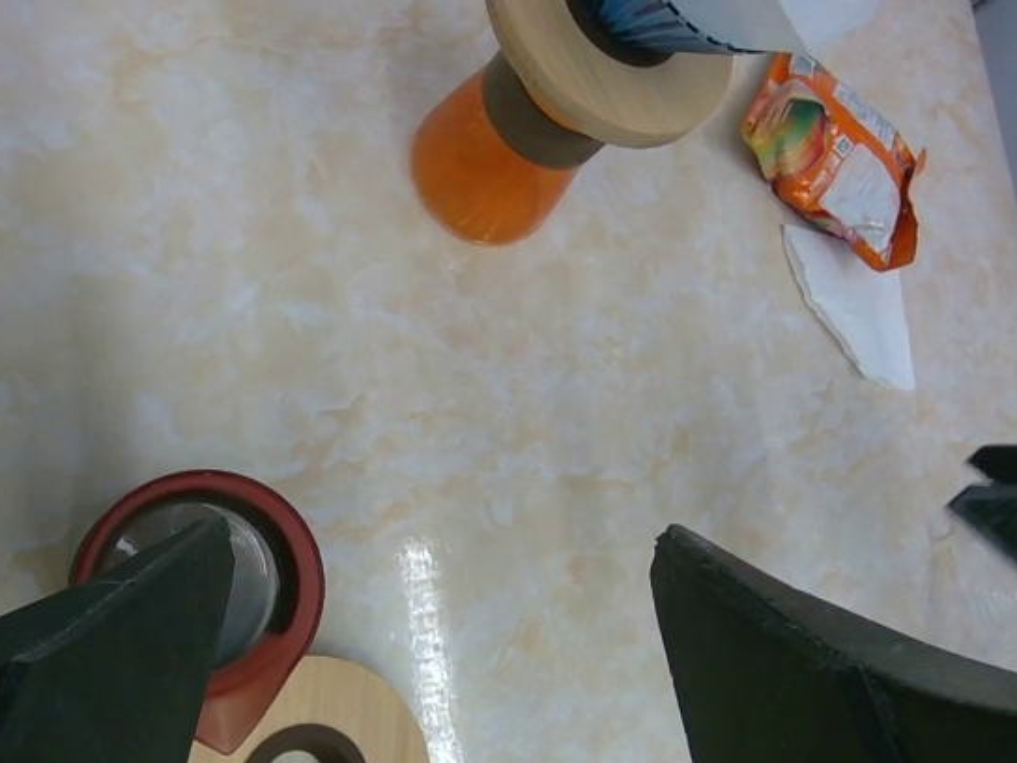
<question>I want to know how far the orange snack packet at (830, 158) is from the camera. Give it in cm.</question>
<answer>51.1 cm</answer>
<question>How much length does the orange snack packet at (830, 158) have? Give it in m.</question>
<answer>0.151 m</answer>
